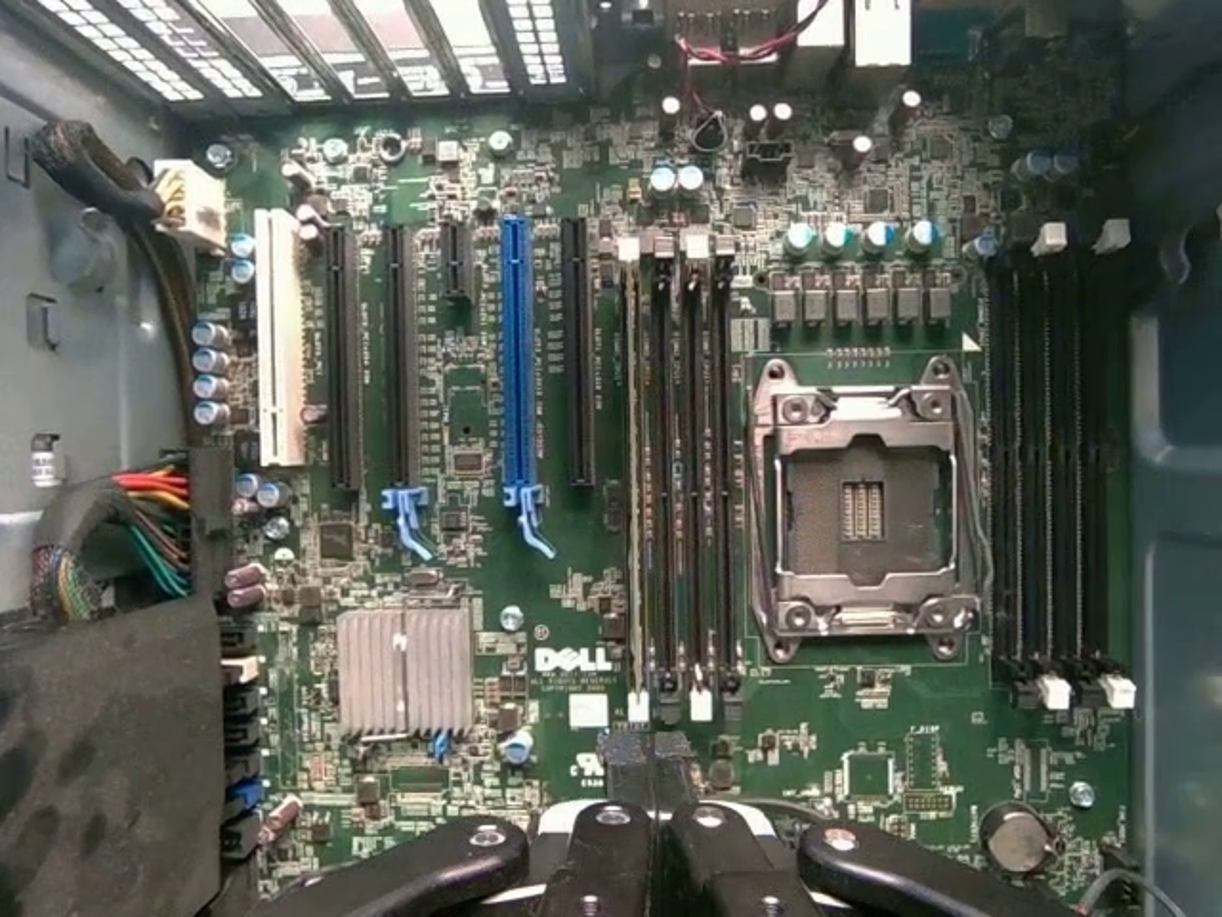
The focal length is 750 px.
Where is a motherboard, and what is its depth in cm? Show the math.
Location: (684, 415)
Edges: (236, 481), (1126, 466)
Size in the image = √((1126 − 236)² + (481 − 466)²) = 890 px
True size ≈ 31.0 cm
Distance = focal length × true size / size in the image = 750 × 31.0 / 890 = 26.1 cm
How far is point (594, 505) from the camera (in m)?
0.265
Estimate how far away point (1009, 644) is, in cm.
25.6
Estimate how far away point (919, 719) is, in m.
0.262
